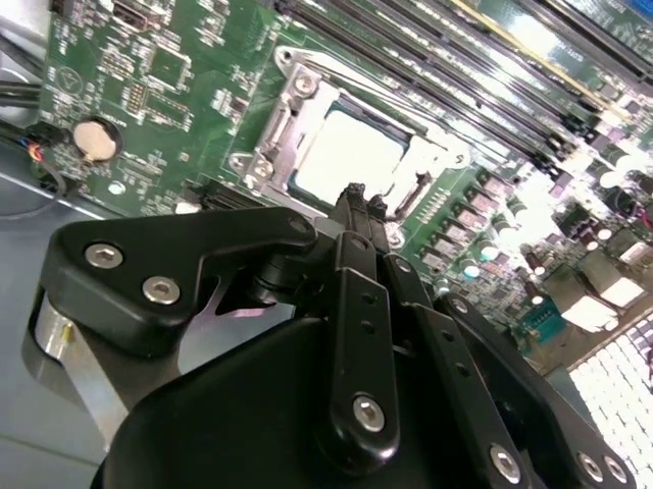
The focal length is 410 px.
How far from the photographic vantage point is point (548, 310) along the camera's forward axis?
24.1cm

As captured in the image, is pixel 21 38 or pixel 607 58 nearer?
pixel 607 58

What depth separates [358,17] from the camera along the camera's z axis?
0.16 m

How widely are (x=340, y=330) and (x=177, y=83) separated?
6.18 inches

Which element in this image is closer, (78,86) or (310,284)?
(310,284)

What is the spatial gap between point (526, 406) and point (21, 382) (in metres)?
0.34

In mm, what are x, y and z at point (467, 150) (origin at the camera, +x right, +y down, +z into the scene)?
(68, -44, 193)

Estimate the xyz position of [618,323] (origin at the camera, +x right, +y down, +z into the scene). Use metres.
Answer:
(0.154, 0.042, 0.209)

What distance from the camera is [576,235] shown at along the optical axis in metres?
0.20

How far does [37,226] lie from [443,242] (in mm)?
206

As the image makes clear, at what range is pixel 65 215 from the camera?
0.690 feet

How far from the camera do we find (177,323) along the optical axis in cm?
6.9

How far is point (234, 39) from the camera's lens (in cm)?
17.3

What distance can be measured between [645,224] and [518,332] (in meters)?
0.10

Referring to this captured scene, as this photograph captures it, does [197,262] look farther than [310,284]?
No

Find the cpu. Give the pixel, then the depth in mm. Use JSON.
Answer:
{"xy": [345, 156], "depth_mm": 192}

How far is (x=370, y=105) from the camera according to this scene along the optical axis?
0.600 ft

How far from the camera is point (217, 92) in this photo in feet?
0.61
